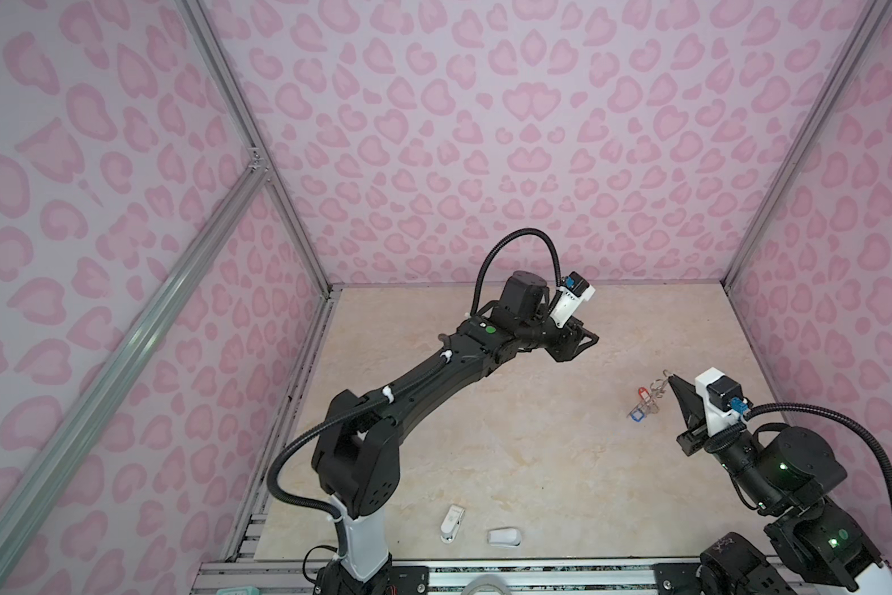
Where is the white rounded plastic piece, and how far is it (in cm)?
(502, 536), 78.6 cm
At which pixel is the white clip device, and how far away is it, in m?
(450, 525), 0.785 m
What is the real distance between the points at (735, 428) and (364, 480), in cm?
43.8
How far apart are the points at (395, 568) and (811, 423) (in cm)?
93.7
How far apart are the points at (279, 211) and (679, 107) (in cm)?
94.3
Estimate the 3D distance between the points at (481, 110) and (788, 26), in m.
0.591
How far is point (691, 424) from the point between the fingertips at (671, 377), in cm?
7.7
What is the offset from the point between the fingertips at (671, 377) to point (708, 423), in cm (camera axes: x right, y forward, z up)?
0.9, -10.1, -4.6
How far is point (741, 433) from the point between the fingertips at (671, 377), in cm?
12.5
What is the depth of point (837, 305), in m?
0.885
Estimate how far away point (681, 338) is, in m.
1.109
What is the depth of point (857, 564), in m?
0.465
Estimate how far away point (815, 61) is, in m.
0.816
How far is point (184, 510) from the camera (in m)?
0.750
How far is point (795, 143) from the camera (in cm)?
93.0
